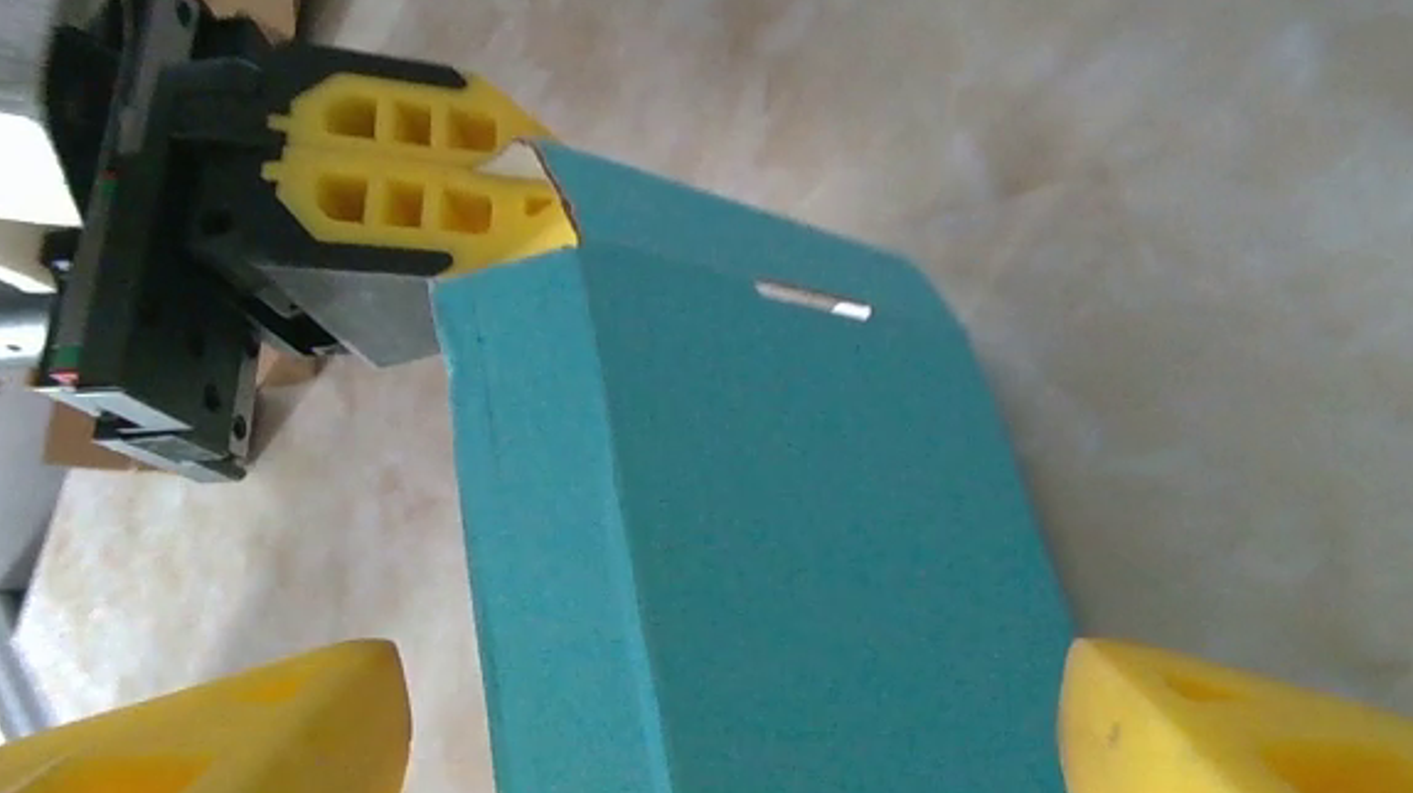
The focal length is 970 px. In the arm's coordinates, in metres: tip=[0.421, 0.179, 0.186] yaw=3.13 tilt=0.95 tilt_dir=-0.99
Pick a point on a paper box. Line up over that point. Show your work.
Paper box: at (774, 631)
Where the gripper would land: (1191, 641)
Error right in the picture ≈ -0.032 m
Error up in the picture ≈ 0.004 m
Picture right, in the arm's axes = (cos(yaw), sin(yaw)) = (cos(3.13), sin(3.13)) = (-1.000, 0.012)
Picture up, in the arm's axes = (-sin(yaw), cos(yaw)) = (-0.012, -1.000)
Move = error right × picture right + error up × picture up = -0.032 × (-1.000, 0.012) + 0.004 × (-0.012, -1.000) = (0.032, -0.004) m
Target = tip + move = (0.421, 0.179) + (0.032, -0.004) = (0.453, 0.175) m
Distance to move = √(0.032² + (-0.004)²) = 0.032 m
Lined up already (within 0.02 m)? 0.032 ≥ 0.02, so no
